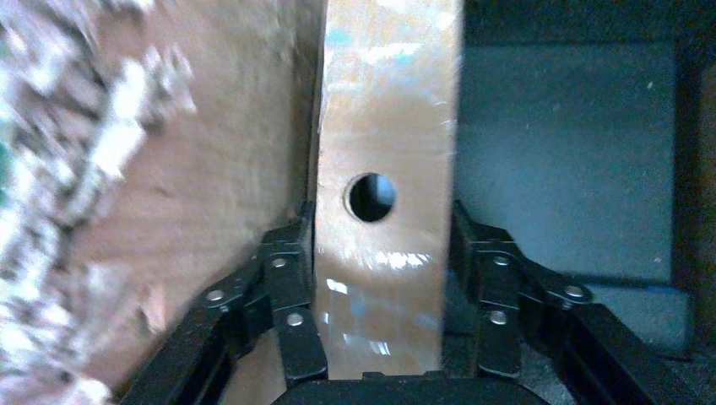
How far back from the lens is the surface at (374, 388), in centimetres?
Answer: 7.4 cm
